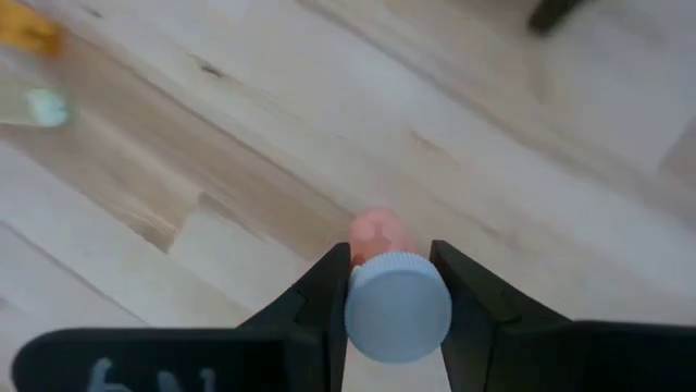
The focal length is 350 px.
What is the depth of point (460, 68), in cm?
17.1
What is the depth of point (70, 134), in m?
0.207
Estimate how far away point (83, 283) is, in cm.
21.1
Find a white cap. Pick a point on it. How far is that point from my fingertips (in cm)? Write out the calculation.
Where the fingertips would meet: pixel (386, 257), depth ≈ 10.9 cm
White cap: pixel (399, 299), depth ≈ 8.0 cm
Forward = object depth - fingertip depth = 8.0 - 10.9 = -2.9 cm
Right of the fingertips ≈ 0.0 cm
Down from the fingertips ≈ 0.5 cm
Total distance = √(forward² + right² + down²) = √((-2.9)² + 0.0² + 0.5²) = 2.9 cm
